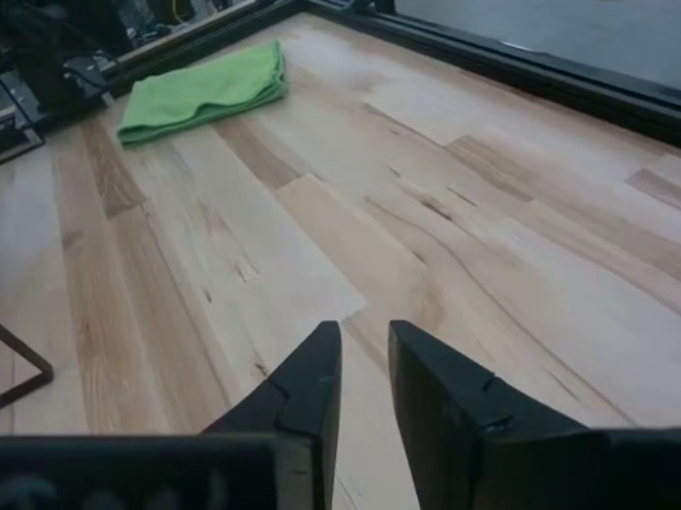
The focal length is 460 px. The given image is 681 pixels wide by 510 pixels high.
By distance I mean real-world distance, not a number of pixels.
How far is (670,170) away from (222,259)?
0.301 meters

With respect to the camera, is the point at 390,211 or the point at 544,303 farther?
the point at 390,211

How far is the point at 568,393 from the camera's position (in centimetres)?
21.5

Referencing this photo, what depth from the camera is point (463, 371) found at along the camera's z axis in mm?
77

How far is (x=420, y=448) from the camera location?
0.082 meters

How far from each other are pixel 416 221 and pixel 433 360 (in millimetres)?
240

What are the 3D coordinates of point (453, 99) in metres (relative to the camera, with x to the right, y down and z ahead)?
(0.099, -0.138, 0.413)

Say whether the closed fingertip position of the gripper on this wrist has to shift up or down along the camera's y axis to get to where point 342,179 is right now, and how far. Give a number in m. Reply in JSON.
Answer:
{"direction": "up", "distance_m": 0.079}

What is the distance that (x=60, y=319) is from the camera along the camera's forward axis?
32.7cm

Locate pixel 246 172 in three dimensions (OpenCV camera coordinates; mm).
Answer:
(-84, -74, 408)

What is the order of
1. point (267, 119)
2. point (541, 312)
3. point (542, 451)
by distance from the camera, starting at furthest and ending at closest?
point (267, 119) → point (541, 312) → point (542, 451)

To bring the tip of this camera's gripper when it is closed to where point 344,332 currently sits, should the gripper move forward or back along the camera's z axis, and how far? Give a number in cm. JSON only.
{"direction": "forward", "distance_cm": 15.6}

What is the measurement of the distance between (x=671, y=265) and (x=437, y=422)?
0.780 feet

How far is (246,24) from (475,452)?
716mm

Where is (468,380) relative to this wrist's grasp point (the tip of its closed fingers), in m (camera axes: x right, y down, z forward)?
(0.015, 0.001, -0.036)

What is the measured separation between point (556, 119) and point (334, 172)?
0.175 meters

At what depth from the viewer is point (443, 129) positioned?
0.384m

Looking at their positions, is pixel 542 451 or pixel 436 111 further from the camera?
pixel 436 111

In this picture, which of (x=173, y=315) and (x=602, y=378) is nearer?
(x=602, y=378)

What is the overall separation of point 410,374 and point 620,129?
0.329 m

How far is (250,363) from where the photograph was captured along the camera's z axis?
26.4cm

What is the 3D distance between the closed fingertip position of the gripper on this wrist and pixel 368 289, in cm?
17.5

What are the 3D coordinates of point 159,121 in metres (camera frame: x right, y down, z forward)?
(-0.199, -0.147, 0.496)

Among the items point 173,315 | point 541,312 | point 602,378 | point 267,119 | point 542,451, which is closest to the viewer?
point 542,451

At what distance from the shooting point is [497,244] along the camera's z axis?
11.25 inches

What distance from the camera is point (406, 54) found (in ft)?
1.636

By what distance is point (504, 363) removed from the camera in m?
0.231
